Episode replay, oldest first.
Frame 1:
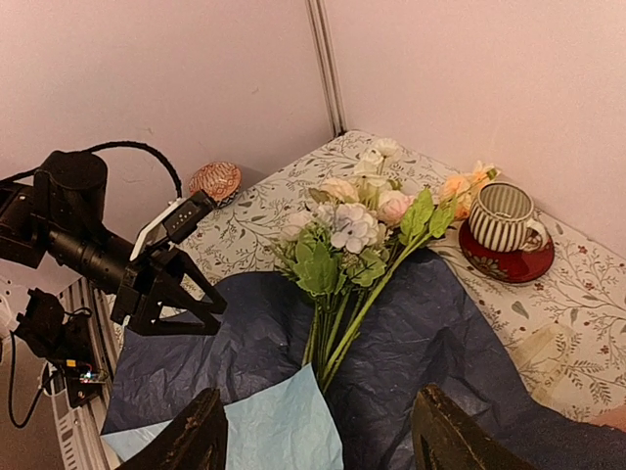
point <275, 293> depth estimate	18.7 in
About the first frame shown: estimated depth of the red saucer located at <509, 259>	17.3 in
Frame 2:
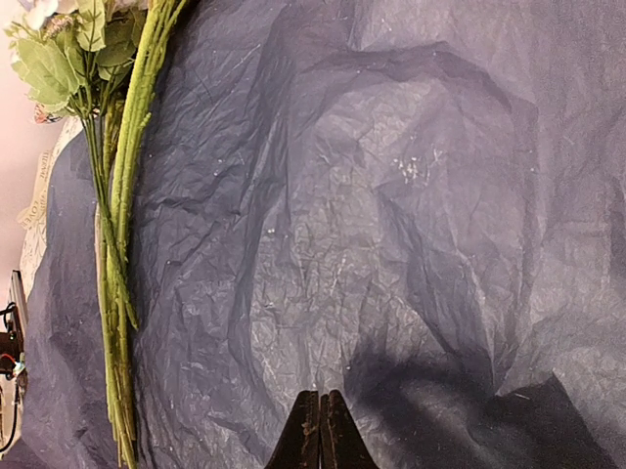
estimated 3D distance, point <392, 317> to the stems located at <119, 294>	6.5 in
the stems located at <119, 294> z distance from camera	7.1 in
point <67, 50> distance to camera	6.4 in
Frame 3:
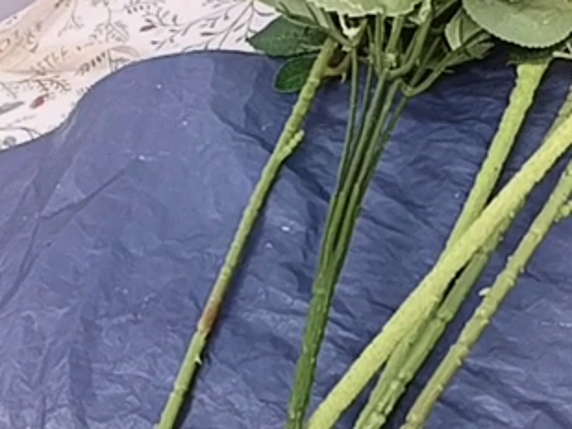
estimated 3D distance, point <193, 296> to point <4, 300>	3.6 in
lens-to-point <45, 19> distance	17.6 in
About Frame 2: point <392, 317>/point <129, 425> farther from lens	point <129, 425>
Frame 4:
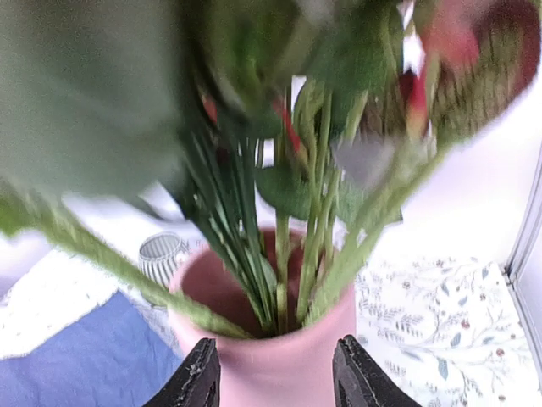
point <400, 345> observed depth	13.6 in
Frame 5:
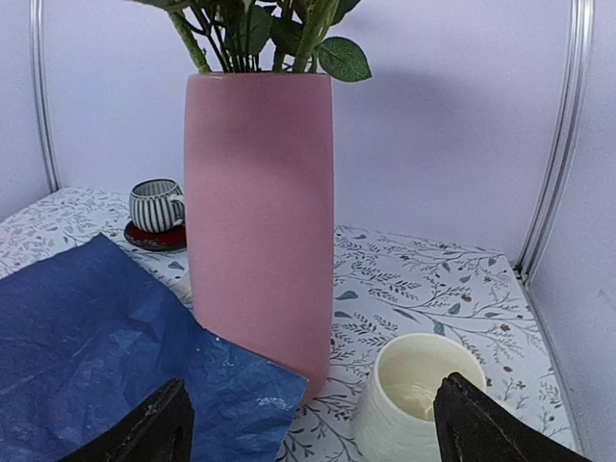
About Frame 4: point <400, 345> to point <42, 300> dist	28.3 in
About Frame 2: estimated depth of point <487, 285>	3.1 in
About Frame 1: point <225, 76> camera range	24.8 in
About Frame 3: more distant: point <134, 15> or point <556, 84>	point <134, 15>
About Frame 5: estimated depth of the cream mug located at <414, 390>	10.8 in
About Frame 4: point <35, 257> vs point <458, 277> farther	point <35, 257>
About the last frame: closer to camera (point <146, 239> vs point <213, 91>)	point <213, 91>
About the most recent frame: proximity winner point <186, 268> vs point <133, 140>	point <186, 268>
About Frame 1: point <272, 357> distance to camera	16.3 in
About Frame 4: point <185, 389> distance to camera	2.4 in
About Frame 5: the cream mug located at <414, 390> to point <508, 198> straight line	15.5 in
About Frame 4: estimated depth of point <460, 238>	17.9 in
